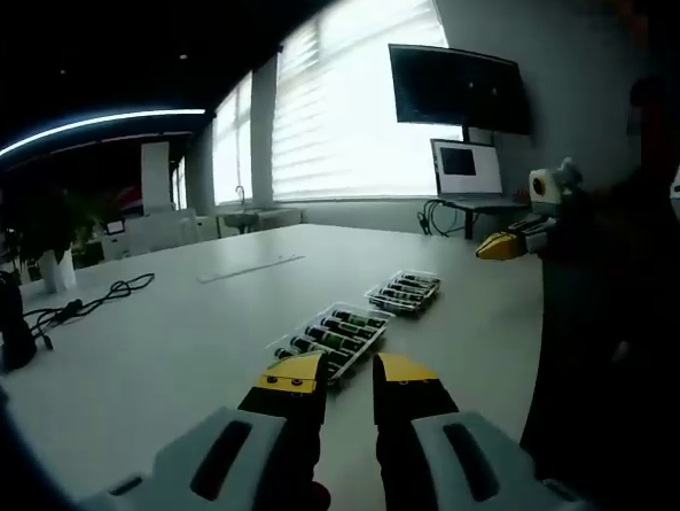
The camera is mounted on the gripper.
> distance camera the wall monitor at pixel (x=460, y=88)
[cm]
73.6
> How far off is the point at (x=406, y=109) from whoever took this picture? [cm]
81.3
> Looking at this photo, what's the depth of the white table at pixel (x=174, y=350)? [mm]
271
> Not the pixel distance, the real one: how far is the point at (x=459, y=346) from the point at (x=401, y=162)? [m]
1.387
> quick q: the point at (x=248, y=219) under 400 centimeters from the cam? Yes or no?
Yes
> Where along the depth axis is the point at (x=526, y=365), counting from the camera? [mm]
177
